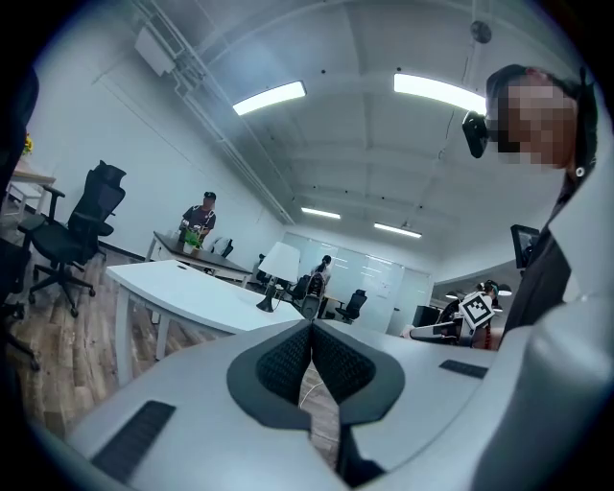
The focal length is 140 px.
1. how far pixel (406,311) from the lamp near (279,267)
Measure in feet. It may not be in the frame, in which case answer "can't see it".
15.2 feet
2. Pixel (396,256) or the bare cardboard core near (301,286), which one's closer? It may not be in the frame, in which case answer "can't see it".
can't see it
